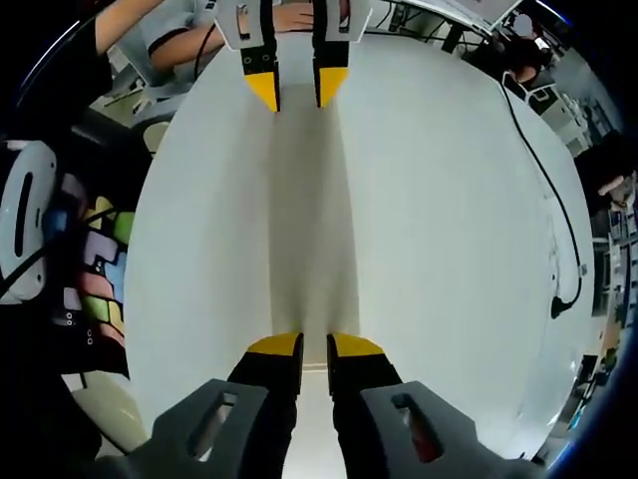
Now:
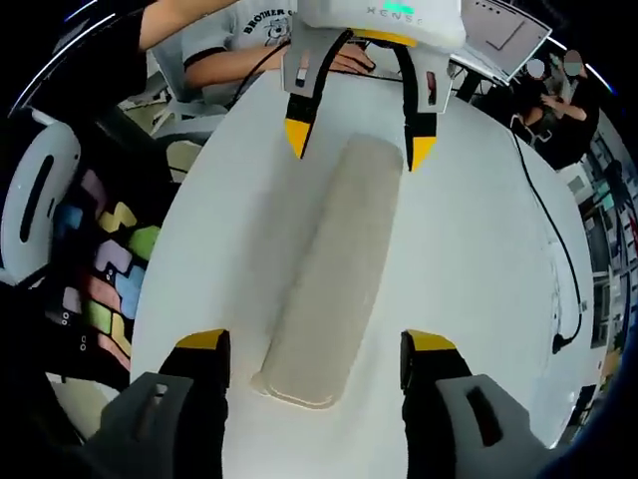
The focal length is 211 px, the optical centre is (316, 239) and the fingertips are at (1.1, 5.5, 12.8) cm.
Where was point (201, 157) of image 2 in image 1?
[168, 135]
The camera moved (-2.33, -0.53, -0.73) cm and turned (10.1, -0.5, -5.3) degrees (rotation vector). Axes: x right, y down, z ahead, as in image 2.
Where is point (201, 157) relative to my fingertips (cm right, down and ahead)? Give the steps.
Same point in image 1: (168, 135)
Lens distortion: too large to triangulate
Depth: about 20.6 cm
Right of the camera: about -13.3 cm
Down from the camera: about -9.6 cm
Offset = (right, down, depth) - fingertips = (-13.3, -9.6, 20.6) - (1.1, 5.5, 12.8) = (-14.4, -15.1, 7.8) cm
Is that point where the fingertips would close? no
